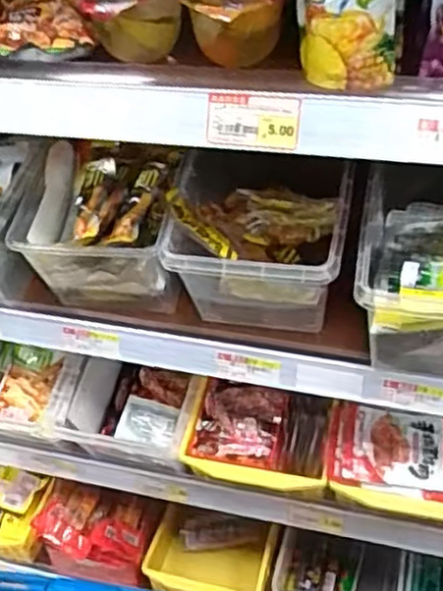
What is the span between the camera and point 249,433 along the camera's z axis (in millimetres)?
847

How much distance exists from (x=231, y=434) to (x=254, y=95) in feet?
1.488

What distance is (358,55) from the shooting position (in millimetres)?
497

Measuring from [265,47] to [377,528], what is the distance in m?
0.574

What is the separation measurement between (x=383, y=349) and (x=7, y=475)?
0.785 metres

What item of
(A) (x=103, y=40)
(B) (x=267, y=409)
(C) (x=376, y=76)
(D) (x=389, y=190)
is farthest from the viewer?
(B) (x=267, y=409)

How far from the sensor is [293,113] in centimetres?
51.5

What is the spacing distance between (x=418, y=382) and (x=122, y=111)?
0.369m

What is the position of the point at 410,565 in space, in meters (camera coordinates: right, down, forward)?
(0.276, 0.397, 1.030)

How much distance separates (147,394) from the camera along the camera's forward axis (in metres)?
0.924

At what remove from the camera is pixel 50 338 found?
768 mm

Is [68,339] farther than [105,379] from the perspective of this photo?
No

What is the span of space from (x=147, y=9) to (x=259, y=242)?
26.7 cm

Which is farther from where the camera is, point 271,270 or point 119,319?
point 119,319

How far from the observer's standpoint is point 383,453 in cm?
80.2

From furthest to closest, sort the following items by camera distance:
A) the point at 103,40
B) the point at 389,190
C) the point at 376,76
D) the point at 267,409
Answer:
the point at 267,409
the point at 389,190
the point at 103,40
the point at 376,76

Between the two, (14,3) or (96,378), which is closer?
(14,3)

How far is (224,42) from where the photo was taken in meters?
0.565

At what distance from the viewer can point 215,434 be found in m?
0.846

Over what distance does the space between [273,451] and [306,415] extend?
0.059 meters

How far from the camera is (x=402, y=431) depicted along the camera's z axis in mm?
814

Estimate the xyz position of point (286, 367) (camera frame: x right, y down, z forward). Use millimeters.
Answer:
(65, 72, 703)

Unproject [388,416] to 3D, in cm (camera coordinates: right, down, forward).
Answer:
(19.7, 14.4, 83.3)
